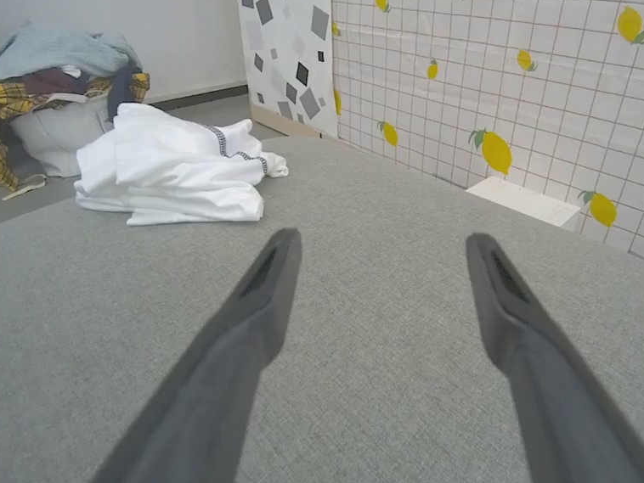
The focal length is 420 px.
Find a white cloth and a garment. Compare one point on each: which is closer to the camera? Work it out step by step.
White cloth: at (174, 169), depth ~ 38.0 cm
Garment: at (42, 47), depth ~ 117.3 cm
Comparison: 38.0 < 117.3
Closer: white cloth
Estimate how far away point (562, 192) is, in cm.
90.3
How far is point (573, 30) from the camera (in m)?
0.778
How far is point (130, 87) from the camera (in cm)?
132.9
